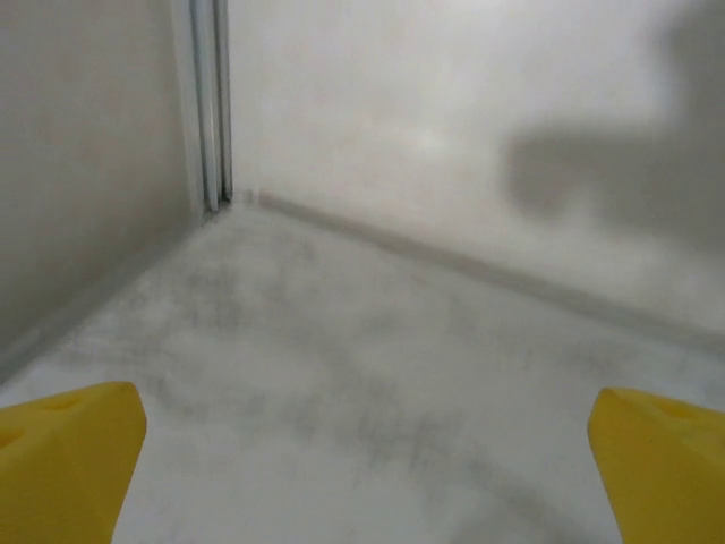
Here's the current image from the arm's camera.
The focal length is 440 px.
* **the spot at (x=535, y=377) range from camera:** 35.7 cm
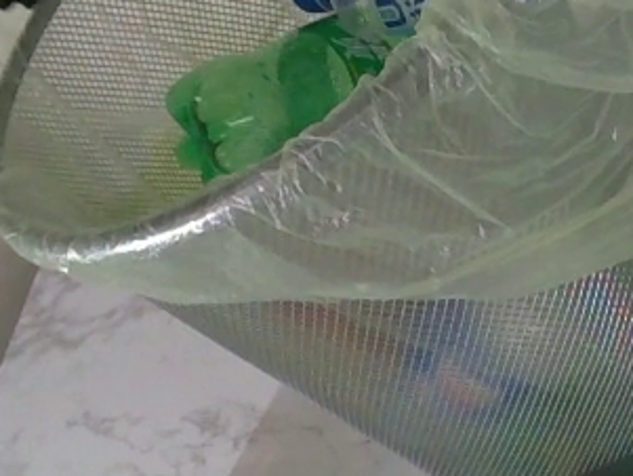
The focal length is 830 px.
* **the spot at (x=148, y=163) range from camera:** 39.2 cm
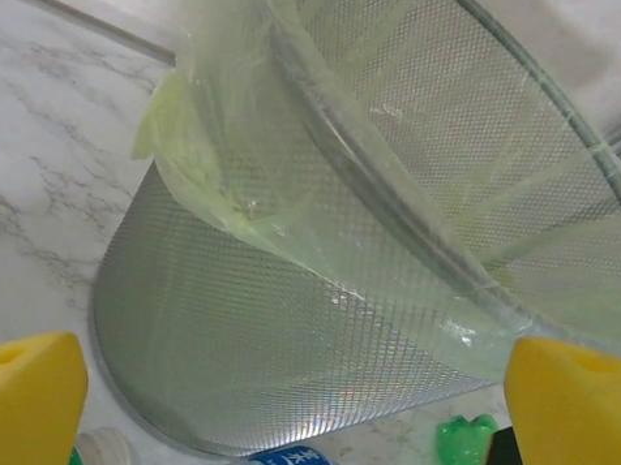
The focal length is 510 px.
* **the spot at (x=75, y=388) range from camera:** 9.2 cm
